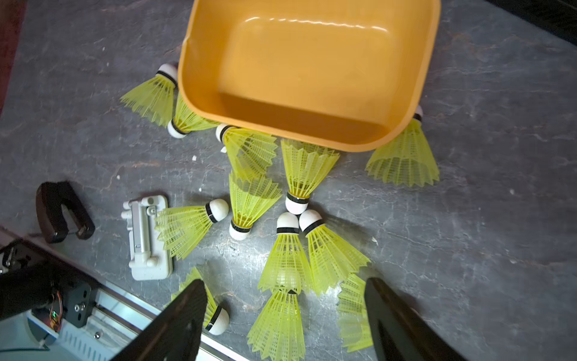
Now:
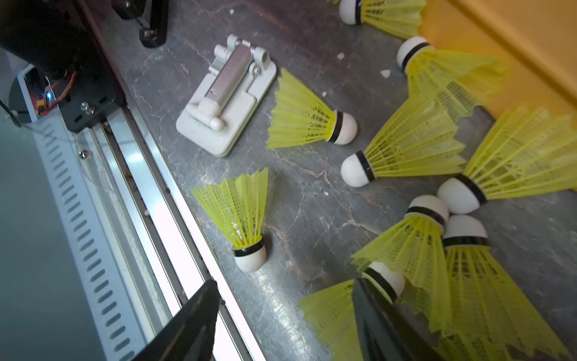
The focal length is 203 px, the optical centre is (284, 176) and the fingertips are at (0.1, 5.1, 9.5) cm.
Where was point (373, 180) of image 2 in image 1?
[250, 229]
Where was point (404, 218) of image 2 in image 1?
[280, 236]
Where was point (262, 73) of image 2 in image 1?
[158, 207]
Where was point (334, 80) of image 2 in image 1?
[200, 176]
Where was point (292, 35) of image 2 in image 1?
[161, 166]
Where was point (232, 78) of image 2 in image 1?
[141, 228]
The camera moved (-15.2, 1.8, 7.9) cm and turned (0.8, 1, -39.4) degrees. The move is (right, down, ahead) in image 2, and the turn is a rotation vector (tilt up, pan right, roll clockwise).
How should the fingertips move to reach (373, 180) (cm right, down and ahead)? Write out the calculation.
Match in image 1: (250, 229)
Lens distortion: small
Corrected for the turn = (250, 229) rotated by (-0.8, -1, 39.4) degrees = (219, 197)
Parallax in x = 219 - 373 = -154 px
Pixels from centre = 219 - 284 = -65 px
Depth = (focal length * move right - pixels from centre * move ahead) / parallax = (203 * (-15.2) - (-65) * 7.9) / (-154) = (-3085.6 - (-513.5)) / (-154) = -2572.1 / (-154) = 16.7 cm
Right of the camera = (x - centre x) * depth / focal length = (373 - 284) * 16.7 / 203 = 7.3 cm
Down from the camera = (y - centre y) * depth / focal length = (180 - 176) * 16.7 / 203 = 0.3 cm
Offset = (right, down, depth) - fingertips = (7.3, 0.3, 16.7) - (0.1, 5.1, 9.5) = (7.2, -4.8, 7.2) cm
Between the fingers? no
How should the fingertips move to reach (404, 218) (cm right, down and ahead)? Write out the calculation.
Match in image 1: (280, 236)
Lens distortion: small
Corrected for the turn = (280, 236) rotated by (-0.8, -1, 39.4) degrees = (238, 222)
Parallax in x = 238 - 404 = -166 px
Pixels from centre = 238 - 284 = -46 px
Depth = (focal length * move right - pixels from centre * move ahead) / parallax = (203 * (-15.2) - (-46) * 7.9) / (-166) = (-3085.6 - (-363.4)) / (-166) = -2722.2 / (-166) = 16.4 cm
Right of the camera: about 9.8 cm
Down from the camera: about 3.1 cm
Offset = (right, down, depth) - fingertips = (9.8, 3.1, 16.4) - (0.1, 5.1, 9.5) = (9.7, -2.0, 6.9) cm
Between the fingers? no
